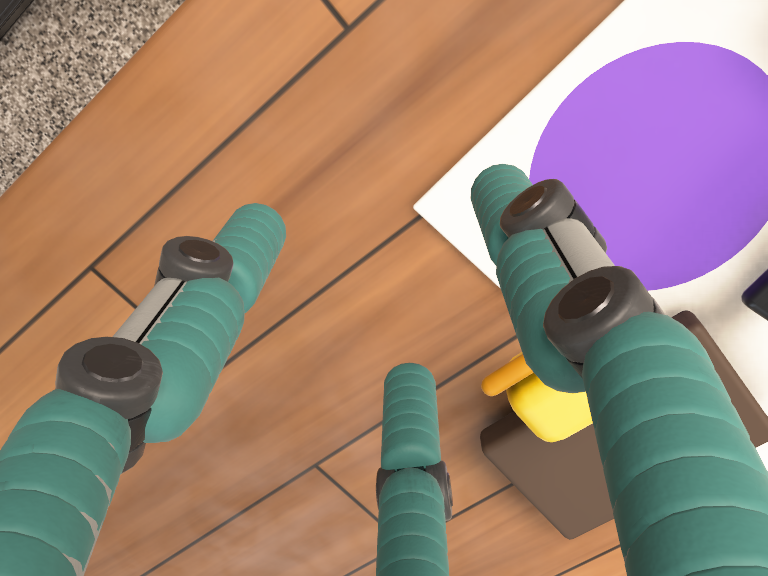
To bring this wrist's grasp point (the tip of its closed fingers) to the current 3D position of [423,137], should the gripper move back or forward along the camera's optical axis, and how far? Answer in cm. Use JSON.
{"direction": "forward", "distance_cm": 10.2}

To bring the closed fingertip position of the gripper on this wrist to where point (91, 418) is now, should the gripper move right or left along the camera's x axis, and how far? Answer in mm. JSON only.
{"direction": "left", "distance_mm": 42}

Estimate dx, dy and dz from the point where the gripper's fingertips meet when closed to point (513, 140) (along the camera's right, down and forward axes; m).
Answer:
(0.054, -0.064, 0.099)

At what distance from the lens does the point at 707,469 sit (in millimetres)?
60

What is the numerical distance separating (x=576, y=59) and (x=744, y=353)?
0.557 feet

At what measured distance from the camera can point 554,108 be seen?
0.259 metres

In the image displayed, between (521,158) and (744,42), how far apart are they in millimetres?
94

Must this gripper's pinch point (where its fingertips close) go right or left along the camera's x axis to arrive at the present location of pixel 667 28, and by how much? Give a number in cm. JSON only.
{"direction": "right", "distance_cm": 10.9}

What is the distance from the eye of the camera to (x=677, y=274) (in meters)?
0.291

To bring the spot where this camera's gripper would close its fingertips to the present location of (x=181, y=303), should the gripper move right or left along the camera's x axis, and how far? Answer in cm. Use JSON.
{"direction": "left", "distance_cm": 3.9}

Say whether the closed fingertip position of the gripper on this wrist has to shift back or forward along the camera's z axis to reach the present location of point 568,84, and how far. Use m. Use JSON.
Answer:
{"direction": "forward", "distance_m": 0.087}

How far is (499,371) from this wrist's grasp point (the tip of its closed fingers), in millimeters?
90

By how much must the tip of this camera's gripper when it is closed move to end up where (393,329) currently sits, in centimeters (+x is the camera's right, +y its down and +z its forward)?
(0.4, 1.9, 14.7)

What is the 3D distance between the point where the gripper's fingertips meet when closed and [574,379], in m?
0.080

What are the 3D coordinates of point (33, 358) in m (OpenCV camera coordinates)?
(-0.184, 0.037, 0.330)

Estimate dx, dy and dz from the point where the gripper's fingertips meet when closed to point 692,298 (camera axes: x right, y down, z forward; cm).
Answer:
(14.4, 0.3, 13.0)

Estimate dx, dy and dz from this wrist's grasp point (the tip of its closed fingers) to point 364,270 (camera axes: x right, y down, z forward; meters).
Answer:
(-0.010, -0.010, 0.132)

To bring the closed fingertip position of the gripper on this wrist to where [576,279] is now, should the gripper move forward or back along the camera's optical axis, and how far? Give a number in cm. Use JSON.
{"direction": "back", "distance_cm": 7.3}

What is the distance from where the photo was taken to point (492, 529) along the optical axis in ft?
1.231
